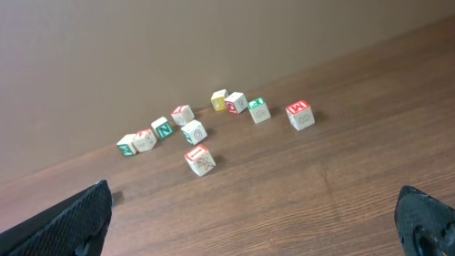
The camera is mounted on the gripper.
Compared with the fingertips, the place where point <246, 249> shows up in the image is lower.
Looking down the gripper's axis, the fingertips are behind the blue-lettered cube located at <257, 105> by 15.0in.
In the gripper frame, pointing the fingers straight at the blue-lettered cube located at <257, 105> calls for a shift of 0.2in right and 6.4in down.
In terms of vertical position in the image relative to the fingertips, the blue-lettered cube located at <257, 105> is further up.
